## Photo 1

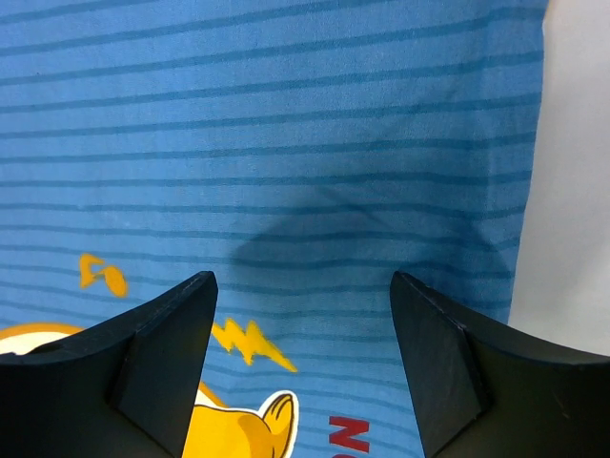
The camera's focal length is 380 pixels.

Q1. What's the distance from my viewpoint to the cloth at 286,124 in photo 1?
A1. Approx. 5.5 inches.

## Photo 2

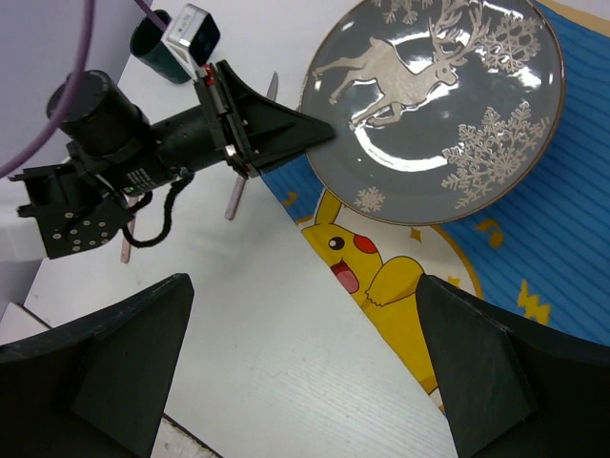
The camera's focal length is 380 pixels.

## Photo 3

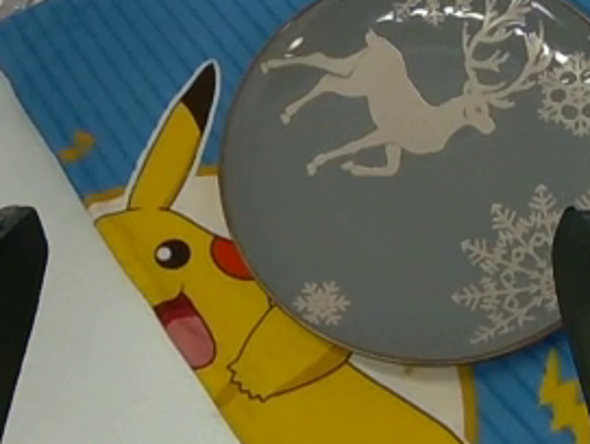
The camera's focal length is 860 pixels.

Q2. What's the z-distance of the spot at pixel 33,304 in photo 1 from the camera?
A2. Approx. 8.2 inches.

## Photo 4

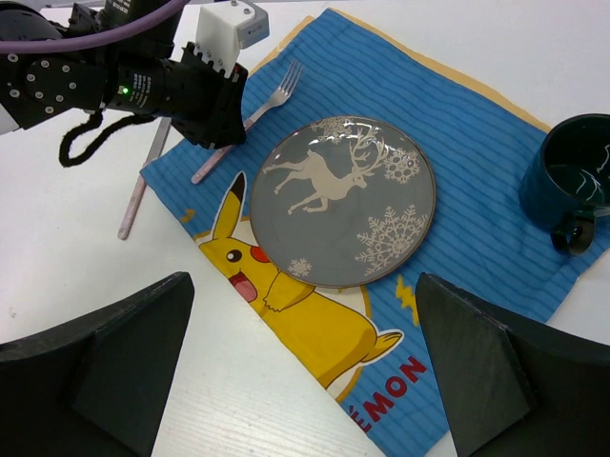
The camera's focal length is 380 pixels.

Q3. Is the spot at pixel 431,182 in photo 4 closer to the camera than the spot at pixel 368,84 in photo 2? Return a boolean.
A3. False

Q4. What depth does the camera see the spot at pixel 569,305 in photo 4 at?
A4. Approx. 13.8 inches.

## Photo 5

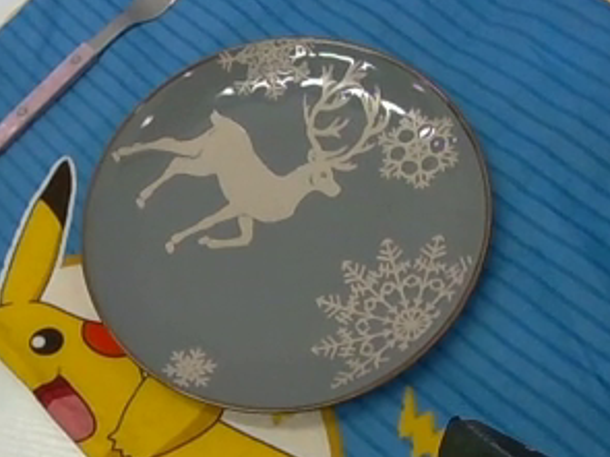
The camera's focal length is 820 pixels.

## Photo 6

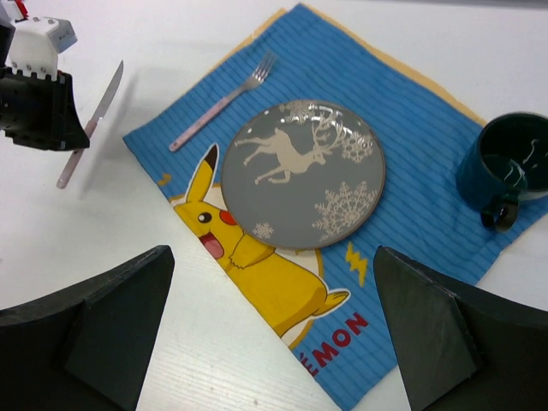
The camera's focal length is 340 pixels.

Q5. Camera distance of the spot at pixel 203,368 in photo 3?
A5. Approx. 17.0 inches.

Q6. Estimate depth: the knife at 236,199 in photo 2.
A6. Approx. 20.9 inches.

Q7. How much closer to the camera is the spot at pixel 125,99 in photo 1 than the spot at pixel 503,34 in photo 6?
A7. 12.5 inches.

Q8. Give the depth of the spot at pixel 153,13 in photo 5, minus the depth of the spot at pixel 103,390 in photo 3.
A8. 2.8 inches.

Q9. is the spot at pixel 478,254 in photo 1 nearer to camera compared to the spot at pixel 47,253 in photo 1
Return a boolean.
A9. True

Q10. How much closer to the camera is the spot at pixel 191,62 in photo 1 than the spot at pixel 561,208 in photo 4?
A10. 7.3 inches.

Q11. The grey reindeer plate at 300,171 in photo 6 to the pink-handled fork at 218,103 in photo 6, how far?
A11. Approx. 6.9 inches.

